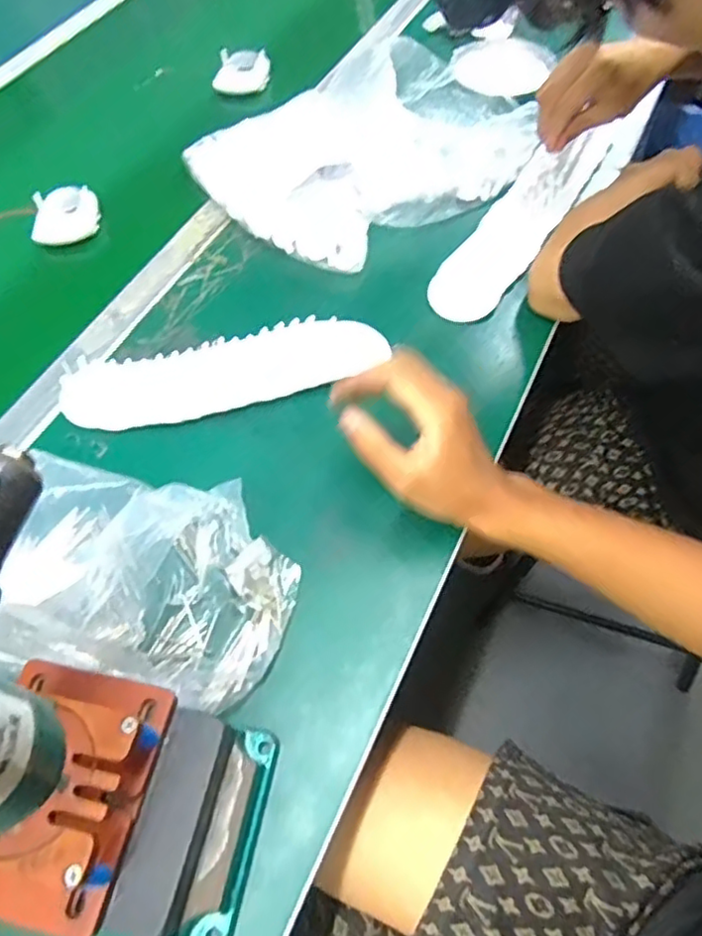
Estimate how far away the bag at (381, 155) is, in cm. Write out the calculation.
Endpoints: (267, 243), (534, 101)
Physical size ≈ 31.6 cm
Size in pixels = sqrt((534 - 267)^2 + (243 - 101)^2) = 302 px
Focal length ≈ 640 px
Distance from the camera = focal length * physical size / size in pixels = 640 * 31.6 / 302 = 67.0 cm
